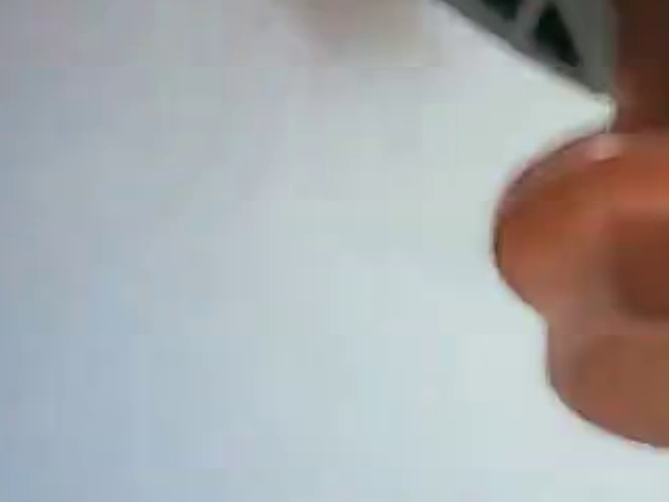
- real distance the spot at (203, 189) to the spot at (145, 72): 0.9 inches
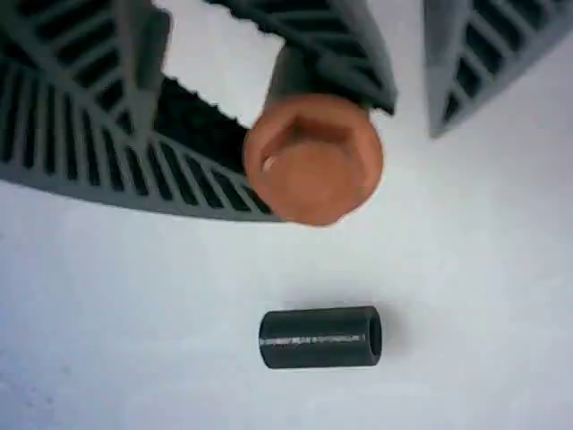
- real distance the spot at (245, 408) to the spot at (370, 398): 2.7 inches
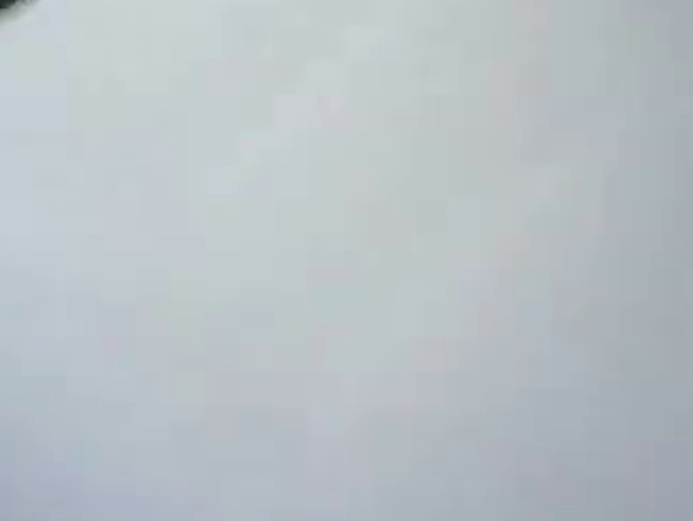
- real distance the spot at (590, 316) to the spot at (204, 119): 3.6 inches
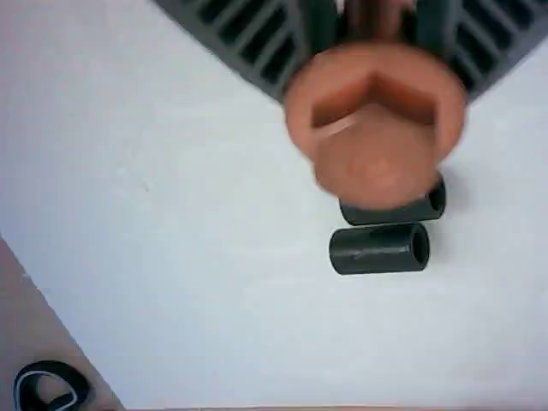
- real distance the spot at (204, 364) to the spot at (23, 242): 4.6 inches
